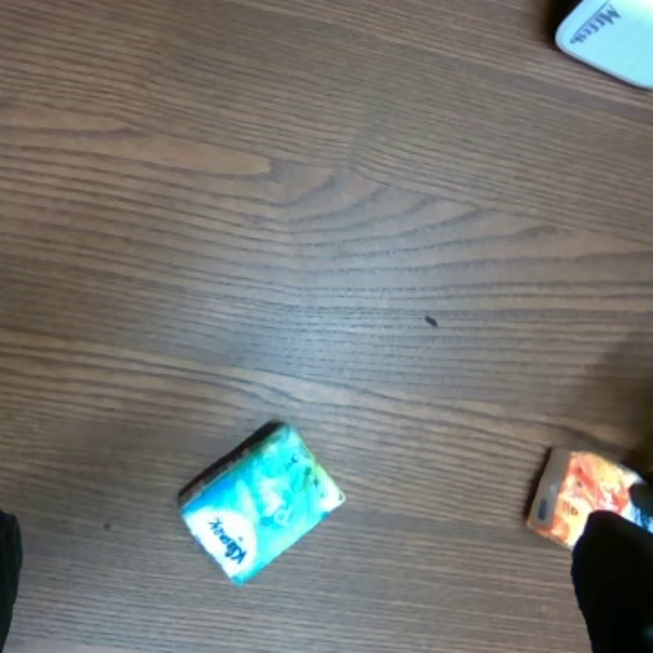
- What distance is the teal tissue pack at <265, 497> from the camera at (inches)? Roughly is fine. Format: JSON
- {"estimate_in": 12}
- What distance is the white barcode scanner at <644, 38> from the camera at (inches)? Roughly is fine. Format: JSON
- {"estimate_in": 14}
- Across and up/down, how far is the white barcode scanner at <644, 38> from where the TCP is pointing (inches)? Roughly is fine. Format: JSON Count left and down as positive.
- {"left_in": -8, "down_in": -3}
- Camera view: the teal tissue pack at <265, 497> left or right of the gripper? Format: JSON
- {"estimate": "left"}
